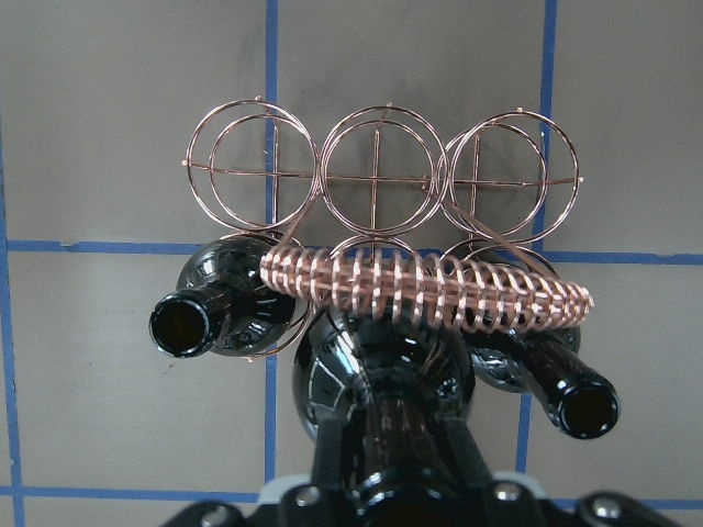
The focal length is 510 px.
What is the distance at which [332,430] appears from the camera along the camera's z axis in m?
0.148

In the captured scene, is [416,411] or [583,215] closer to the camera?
[416,411]

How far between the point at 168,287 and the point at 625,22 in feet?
1.518

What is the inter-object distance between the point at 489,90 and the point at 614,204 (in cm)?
15.1

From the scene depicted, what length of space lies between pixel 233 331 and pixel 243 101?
0.621 ft

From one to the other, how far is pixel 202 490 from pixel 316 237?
26.8 cm

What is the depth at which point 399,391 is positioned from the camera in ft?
0.549

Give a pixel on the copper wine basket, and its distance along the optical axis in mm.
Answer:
[428,281], 130 mm

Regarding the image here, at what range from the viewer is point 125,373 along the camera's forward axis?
47.2 centimetres

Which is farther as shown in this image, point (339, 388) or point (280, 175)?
point (280, 175)

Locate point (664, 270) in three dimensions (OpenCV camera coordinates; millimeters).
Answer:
(278, 9, 461)

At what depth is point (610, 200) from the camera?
45.1 cm

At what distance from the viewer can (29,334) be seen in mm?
468

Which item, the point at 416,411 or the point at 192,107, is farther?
the point at 192,107

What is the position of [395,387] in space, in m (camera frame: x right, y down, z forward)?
(0.013, 0.043, 0.171)

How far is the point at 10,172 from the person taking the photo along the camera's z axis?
44.9cm

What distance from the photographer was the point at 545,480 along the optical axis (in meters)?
0.486

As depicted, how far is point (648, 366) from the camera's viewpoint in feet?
1.549
